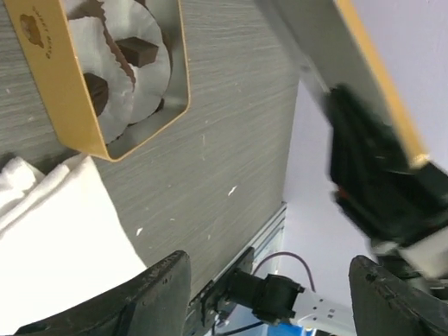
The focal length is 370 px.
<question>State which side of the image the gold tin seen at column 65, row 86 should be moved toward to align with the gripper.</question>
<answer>right</answer>
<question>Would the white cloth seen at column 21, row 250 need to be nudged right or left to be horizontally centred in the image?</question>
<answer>right</answer>
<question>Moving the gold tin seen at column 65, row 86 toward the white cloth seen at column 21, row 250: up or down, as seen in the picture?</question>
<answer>down</answer>
